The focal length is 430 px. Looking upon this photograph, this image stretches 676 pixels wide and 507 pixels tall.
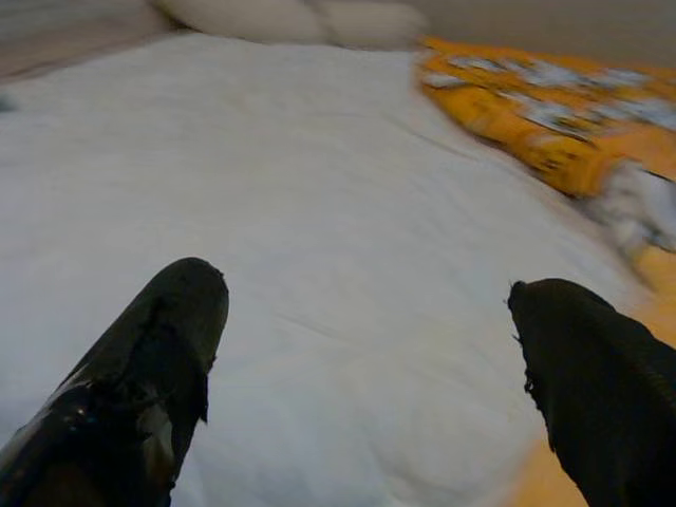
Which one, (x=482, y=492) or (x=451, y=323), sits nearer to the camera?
(x=482, y=492)

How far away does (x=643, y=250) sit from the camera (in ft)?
1.334

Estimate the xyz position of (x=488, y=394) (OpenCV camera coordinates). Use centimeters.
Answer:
(10.6, 10.3, 30.2)

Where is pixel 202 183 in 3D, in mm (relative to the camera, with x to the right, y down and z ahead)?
(-166, -80, 520)

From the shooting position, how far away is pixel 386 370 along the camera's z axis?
12.47 inches

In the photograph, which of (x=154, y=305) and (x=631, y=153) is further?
(x=631, y=153)

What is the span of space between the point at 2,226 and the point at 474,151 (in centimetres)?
59.2

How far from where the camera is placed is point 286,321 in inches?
13.72

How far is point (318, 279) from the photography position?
0.390 m

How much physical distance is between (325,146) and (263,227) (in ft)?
0.738

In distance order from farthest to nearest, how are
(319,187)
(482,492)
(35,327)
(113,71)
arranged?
(113,71) → (319,187) → (35,327) → (482,492)

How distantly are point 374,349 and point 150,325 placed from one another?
0.901ft

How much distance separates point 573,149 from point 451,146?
6.86 inches

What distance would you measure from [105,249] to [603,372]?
431 millimetres

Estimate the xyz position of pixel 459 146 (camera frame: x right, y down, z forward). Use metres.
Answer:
(0.185, -0.155, 0.649)

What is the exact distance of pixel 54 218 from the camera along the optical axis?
44.5cm

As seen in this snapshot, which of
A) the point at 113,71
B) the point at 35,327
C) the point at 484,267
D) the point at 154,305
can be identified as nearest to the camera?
the point at 154,305

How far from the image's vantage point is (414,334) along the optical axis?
34.3cm

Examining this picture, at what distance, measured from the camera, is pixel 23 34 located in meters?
0.858

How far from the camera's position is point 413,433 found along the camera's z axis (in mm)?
285

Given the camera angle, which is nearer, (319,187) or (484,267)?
(484,267)

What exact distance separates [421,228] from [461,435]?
0.763 ft

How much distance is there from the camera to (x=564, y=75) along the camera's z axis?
0.989m
